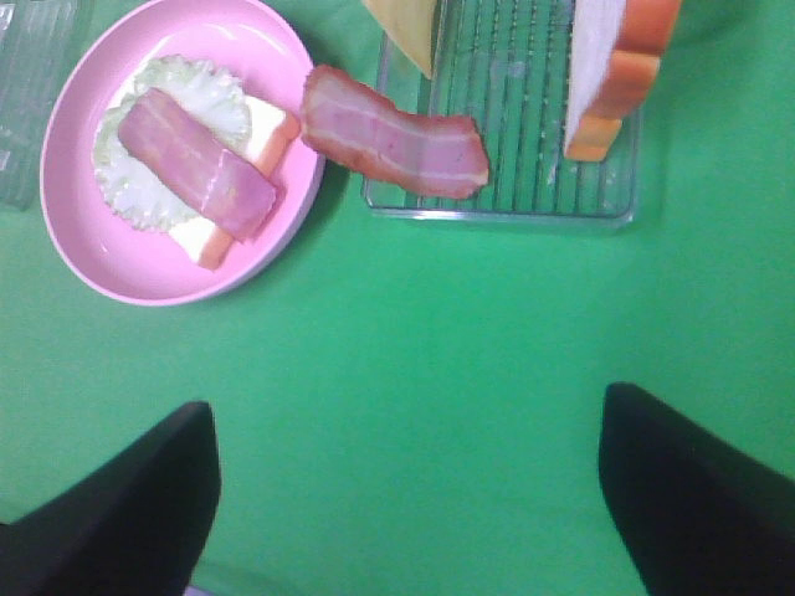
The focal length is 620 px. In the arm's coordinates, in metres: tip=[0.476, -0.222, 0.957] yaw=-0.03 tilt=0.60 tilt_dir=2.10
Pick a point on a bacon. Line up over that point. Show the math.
Bacon: pixel (431, 155)
Where the gripper would land: (530, 386)
Gap right in the picture: about -0.052 m
Gap up in the picture: about 0.130 m
Picture right, in the arm's axes = (cos(yaw), sin(yaw)) = (cos(-0.03), sin(-0.03)) = (1.000, -0.030)
Picture up, in the arm's axes = (-sin(yaw), cos(yaw)) = (0.030, 1.000)
Move = gap right * picture right + gap up * picture up = -0.052 * (1.000, -0.030) + 0.130 * (0.030, 1.000) = (-0.048, 0.132) m
Target = tip + move = (0.476, -0.222) + (-0.048, 0.132) = (0.428, -0.090) m
Length of the move = sqrt((-0.048)^2 + 0.132^2) = 0.140 m
Lined up already (within 0.02 m)? 0.140 >= 0.02, so no
